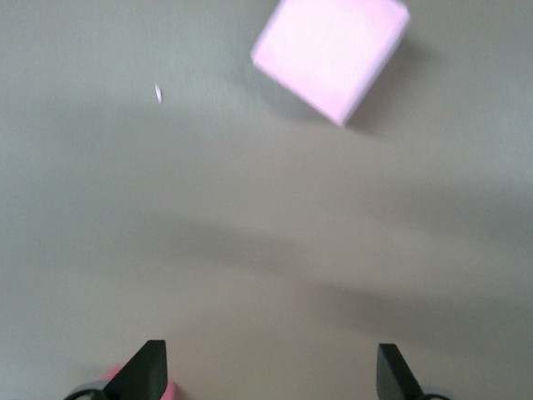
Input: Give me the depth of the pink block at pixel x=330, y=52.
Output: 18.6 cm
Input: how far left right up down to get on the pink block at pixel x=330, y=52
Output: Right by 2.9 cm, up by 15.0 cm
